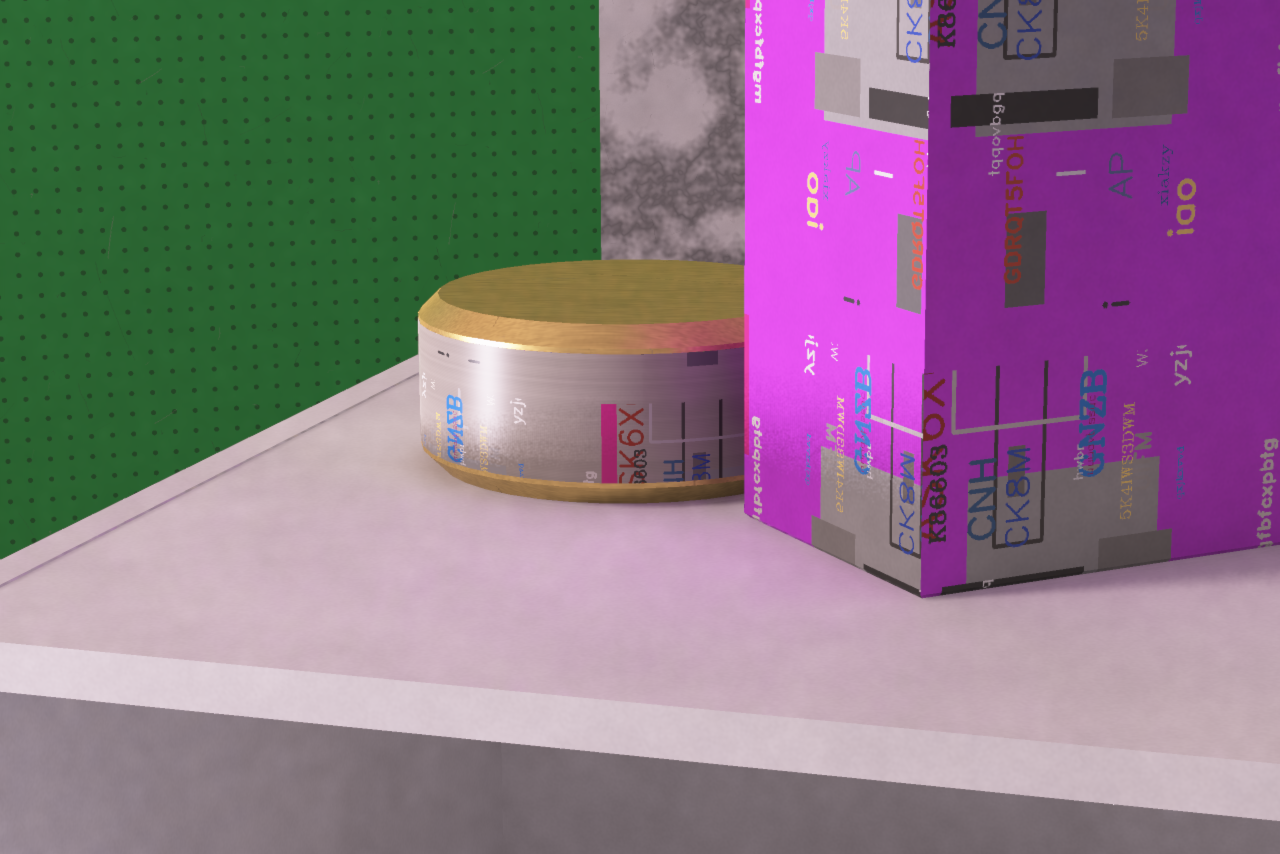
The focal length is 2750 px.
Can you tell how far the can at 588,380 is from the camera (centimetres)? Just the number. 51.9
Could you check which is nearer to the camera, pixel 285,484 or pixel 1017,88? pixel 1017,88
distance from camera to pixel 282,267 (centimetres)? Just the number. 314.9
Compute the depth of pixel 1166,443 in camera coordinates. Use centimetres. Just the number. 47.8
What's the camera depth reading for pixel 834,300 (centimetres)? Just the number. 47.8
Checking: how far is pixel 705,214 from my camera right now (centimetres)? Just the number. 267.4
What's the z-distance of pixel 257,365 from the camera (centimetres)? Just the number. 316.6
